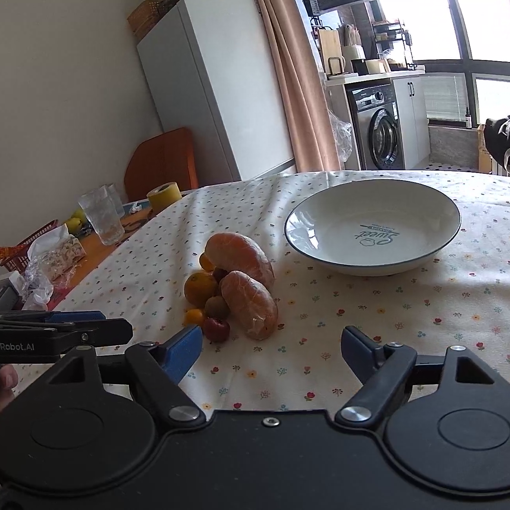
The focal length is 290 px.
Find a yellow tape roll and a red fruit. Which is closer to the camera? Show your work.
Yellow tape roll: pixel (162, 195), depth ≈ 63.8 cm
Red fruit: pixel (216, 328), depth ≈ 25.7 cm
Comparison: 25.7 < 63.8
Closer to the camera: red fruit
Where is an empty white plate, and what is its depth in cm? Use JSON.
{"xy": [431, 212], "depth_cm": 31.5}
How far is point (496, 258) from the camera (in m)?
0.245
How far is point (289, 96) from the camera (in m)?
1.164
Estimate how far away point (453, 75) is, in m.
1.826
